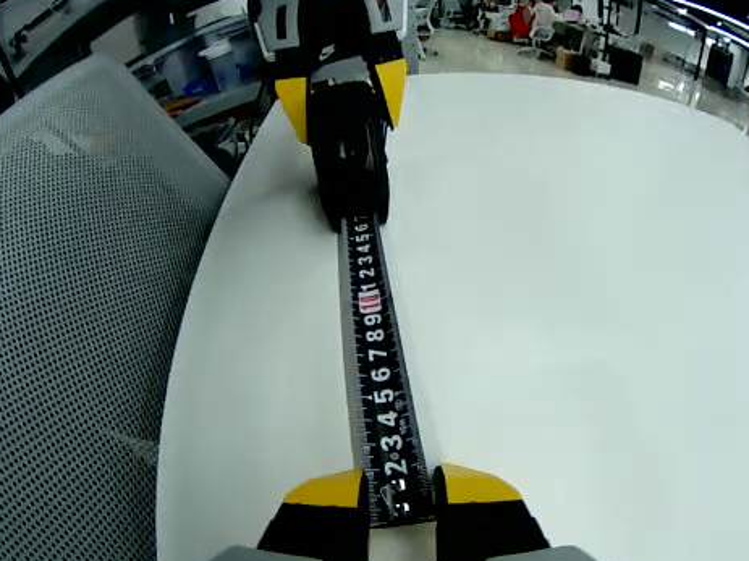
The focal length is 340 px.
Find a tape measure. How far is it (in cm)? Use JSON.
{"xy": [384, 417], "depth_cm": 12.8}
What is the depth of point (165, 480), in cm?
12.2
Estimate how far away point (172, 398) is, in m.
0.150
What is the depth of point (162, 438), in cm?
13.6
